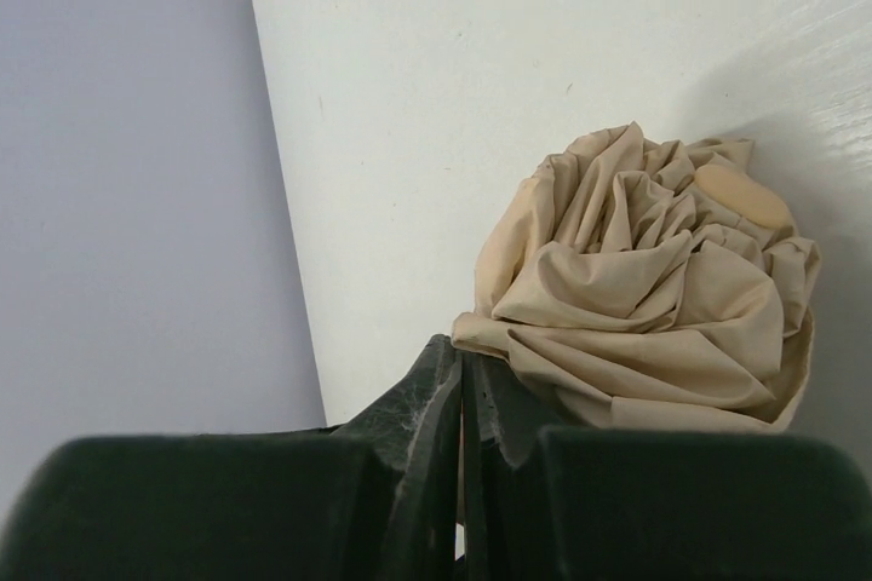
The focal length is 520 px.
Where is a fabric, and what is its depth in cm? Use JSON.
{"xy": [648, 260], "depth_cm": 10.8}
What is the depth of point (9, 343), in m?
0.625
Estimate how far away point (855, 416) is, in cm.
12.1
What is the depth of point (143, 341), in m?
0.688
